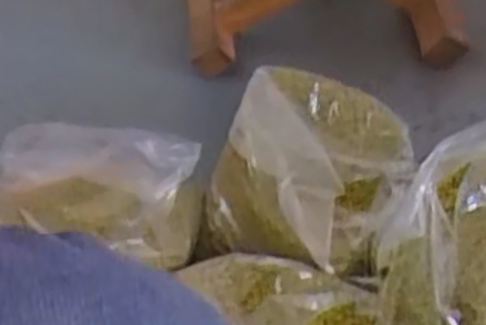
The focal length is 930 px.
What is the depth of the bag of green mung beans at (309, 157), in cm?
72.7
